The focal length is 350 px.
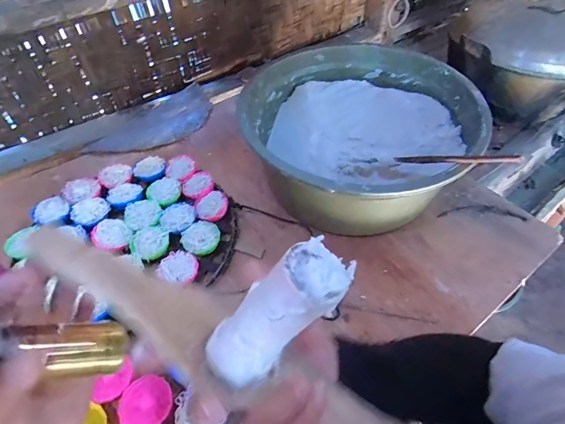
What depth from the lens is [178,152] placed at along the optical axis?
2.537 ft

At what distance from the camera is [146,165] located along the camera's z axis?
68.0 centimetres

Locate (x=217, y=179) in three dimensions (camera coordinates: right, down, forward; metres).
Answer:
(-0.138, -0.069, 0.742)

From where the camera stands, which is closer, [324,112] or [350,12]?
[324,112]

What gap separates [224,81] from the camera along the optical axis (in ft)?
3.227

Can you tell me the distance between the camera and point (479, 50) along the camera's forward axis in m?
0.895

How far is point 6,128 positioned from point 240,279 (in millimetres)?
653

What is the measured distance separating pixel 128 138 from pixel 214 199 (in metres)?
0.312

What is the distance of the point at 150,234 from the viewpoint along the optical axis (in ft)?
1.897

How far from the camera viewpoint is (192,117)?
840 mm

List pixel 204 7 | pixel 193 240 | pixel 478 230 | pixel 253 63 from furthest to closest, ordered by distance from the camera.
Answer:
pixel 253 63, pixel 204 7, pixel 478 230, pixel 193 240

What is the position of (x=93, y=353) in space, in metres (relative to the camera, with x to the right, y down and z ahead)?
(-0.124, 0.092, 0.229)

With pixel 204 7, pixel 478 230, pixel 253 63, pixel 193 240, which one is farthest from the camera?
pixel 253 63

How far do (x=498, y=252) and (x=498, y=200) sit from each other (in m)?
0.119

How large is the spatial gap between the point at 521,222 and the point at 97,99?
0.949 meters

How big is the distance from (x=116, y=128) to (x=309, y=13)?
0.647m

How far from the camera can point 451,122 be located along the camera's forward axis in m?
0.625

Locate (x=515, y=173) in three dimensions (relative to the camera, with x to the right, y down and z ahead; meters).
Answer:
(0.649, -0.107, 0.976)

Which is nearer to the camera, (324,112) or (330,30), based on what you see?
(324,112)

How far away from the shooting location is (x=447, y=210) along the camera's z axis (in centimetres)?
65.2

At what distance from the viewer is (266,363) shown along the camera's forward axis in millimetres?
211

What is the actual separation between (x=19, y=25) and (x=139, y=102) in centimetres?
31.4

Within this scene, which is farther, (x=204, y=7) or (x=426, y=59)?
(x=204, y=7)
